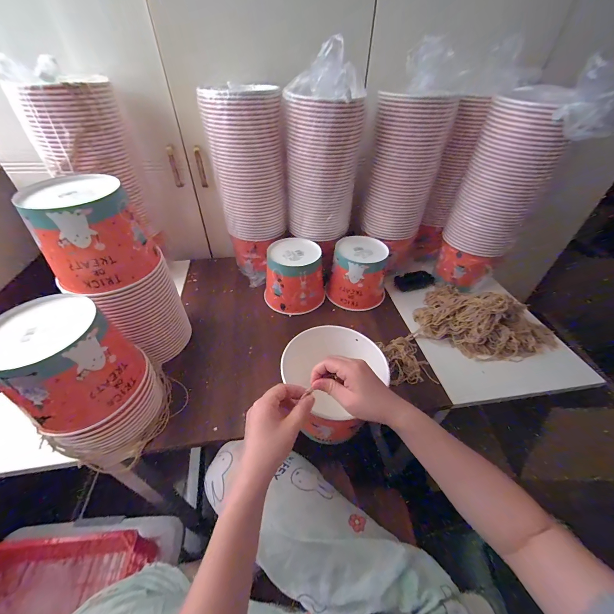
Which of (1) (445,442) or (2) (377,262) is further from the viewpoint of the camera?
(2) (377,262)

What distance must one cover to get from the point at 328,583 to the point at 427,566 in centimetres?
17.1

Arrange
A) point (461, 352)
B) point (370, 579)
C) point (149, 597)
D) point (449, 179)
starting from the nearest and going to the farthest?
point (370, 579) → point (149, 597) → point (461, 352) → point (449, 179)

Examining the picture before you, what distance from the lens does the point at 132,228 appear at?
0.44 metres

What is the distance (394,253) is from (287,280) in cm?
34.0

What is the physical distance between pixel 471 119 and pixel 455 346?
0.51 metres

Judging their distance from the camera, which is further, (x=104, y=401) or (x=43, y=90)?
(x=43, y=90)

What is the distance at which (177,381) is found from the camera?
0.56 meters

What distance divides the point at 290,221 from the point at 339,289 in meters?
0.22

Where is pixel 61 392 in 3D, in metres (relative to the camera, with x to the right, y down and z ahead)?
(-0.321, 0.112, 0.360)

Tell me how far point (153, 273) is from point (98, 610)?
0.55 metres

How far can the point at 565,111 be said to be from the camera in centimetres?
44.6

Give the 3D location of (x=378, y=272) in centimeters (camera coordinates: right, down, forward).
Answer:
(18.9, -9.2, 72.4)

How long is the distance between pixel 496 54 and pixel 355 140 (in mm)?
341

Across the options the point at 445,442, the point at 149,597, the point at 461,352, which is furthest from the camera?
the point at 461,352

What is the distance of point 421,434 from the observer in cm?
33.6

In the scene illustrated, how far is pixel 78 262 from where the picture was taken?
1.356ft

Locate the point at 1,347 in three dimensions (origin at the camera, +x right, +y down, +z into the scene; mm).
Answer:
(-385, 51, 347)

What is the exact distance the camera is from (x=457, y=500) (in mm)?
338

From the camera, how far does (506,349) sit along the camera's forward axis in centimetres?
64.0

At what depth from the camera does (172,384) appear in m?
0.55

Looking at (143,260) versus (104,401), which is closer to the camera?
(104,401)

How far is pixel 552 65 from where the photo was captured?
0.66m
